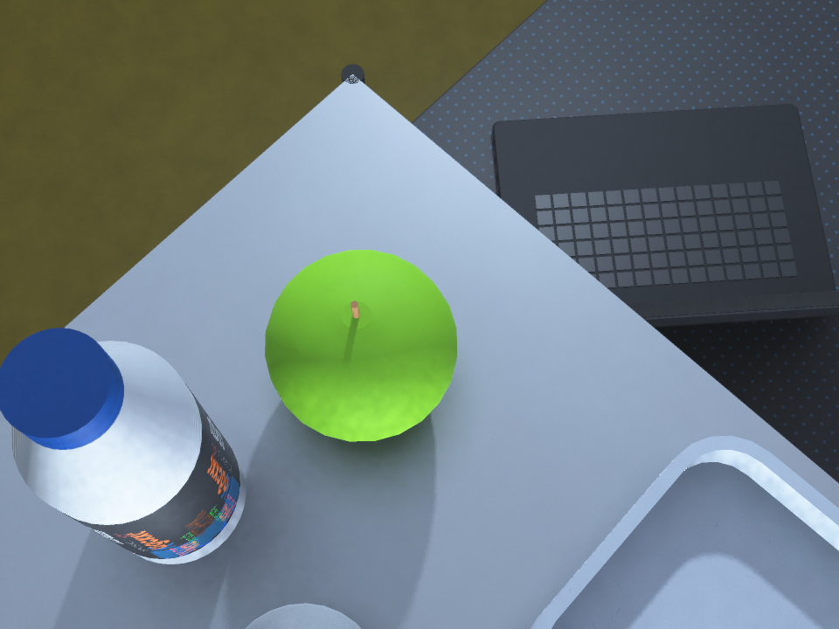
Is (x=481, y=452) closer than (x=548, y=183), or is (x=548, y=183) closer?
(x=481, y=452)

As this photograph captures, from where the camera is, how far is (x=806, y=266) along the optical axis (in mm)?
1149

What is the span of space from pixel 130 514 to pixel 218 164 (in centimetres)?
163.2

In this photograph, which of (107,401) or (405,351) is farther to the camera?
(405,351)

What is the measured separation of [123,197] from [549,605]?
1.623 metres

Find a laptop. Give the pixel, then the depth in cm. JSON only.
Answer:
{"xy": [678, 209], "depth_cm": 117.3}

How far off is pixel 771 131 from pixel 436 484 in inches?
35.65

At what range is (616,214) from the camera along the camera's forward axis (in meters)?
1.170

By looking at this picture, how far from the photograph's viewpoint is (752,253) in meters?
1.153

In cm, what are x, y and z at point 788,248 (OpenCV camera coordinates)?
(38.8, -6.9, 115.5)

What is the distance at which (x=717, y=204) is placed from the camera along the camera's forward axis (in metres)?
1.173

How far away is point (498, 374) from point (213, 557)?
132 mm

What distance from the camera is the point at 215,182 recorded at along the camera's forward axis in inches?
74.51

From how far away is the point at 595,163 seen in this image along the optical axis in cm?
119.2

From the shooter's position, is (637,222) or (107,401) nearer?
(107,401)

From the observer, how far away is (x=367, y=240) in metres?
0.463

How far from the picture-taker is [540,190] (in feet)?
3.876

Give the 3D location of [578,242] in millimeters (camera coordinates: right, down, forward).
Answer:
(168, -76, 1159)
